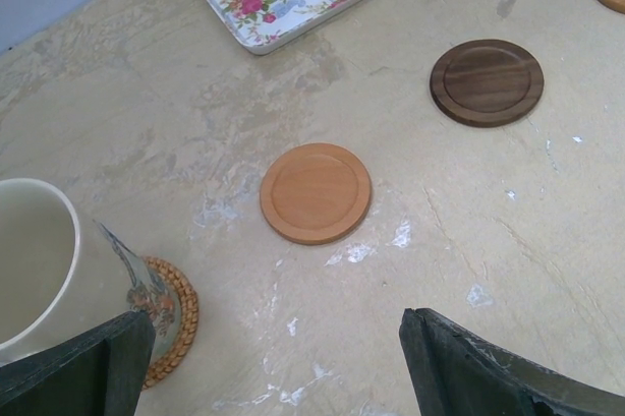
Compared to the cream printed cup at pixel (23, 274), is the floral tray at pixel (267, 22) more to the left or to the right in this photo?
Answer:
Right.
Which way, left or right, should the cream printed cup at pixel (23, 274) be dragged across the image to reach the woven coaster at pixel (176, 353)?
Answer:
Right.
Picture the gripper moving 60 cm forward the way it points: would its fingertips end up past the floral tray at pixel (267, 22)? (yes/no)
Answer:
Yes.
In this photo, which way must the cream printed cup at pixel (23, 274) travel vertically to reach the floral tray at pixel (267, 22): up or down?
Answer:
Up.
